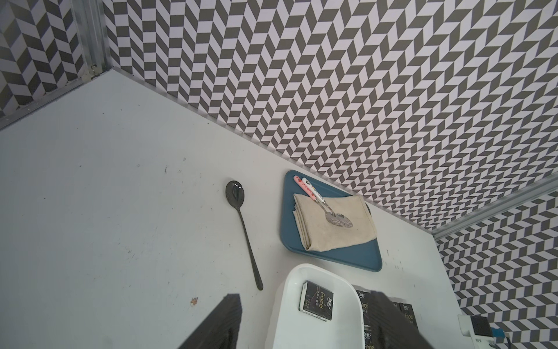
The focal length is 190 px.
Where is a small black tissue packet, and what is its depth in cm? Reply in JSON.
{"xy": [316, 297], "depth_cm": 37.4}
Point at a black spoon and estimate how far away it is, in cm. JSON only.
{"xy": [233, 190], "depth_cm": 42.0}
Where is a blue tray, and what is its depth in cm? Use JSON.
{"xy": [361, 256], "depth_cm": 52.4}
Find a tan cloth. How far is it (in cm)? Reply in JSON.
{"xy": [322, 236], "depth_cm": 46.6}
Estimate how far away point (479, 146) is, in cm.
55.0
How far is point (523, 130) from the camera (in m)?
0.508
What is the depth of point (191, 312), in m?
0.289
